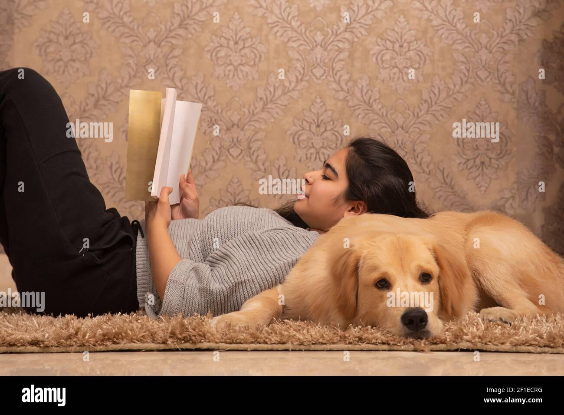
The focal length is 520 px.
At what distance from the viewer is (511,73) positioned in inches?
115

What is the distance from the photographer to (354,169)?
5.49 feet

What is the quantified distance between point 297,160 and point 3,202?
173 centimetres

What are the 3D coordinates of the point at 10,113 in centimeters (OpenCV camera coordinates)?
(-75, -26, 143)

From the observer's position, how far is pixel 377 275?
1.12 meters

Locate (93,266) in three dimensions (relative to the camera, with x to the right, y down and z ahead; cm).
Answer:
(-50, 16, 138)

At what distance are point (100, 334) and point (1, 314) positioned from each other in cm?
44

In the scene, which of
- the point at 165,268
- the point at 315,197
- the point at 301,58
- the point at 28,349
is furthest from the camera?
the point at 301,58

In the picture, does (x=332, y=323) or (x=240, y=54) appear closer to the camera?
(x=332, y=323)

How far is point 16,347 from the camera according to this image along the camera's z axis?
41.5 inches

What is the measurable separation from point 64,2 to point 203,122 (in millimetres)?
1050

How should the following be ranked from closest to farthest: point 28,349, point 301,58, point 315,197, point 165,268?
point 28,349
point 165,268
point 315,197
point 301,58

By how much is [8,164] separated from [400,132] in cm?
207

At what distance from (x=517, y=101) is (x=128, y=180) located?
7.68 ft

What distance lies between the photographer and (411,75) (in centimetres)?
291

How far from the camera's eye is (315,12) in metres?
2.90

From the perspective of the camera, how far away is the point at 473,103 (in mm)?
2922

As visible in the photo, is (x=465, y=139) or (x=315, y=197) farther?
(x=465, y=139)

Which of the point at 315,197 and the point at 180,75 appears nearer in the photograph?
the point at 315,197

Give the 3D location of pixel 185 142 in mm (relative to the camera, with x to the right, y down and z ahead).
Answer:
(-291, -198, 1578)

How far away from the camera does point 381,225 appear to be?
1322 mm

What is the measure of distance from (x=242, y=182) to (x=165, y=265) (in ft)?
5.31

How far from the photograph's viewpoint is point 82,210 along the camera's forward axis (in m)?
1.43
